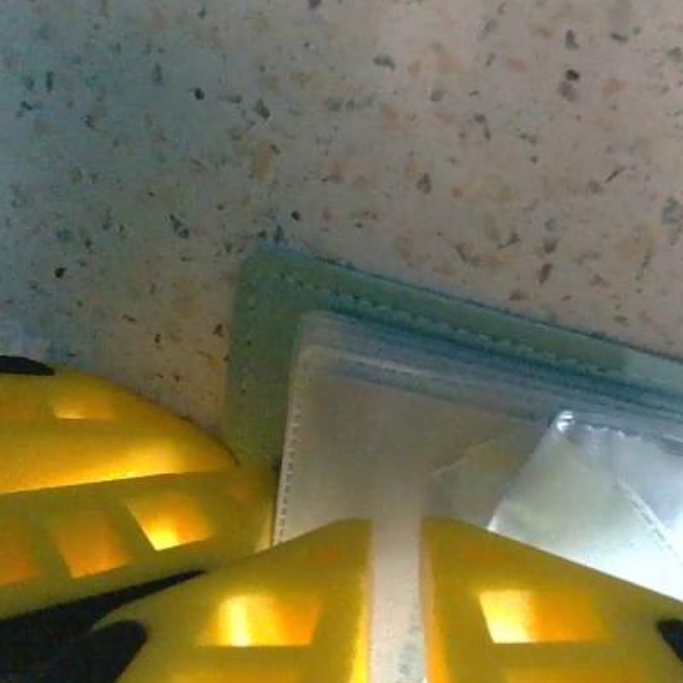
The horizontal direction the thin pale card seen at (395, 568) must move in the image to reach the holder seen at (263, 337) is left.
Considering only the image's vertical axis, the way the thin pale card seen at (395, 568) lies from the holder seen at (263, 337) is down.
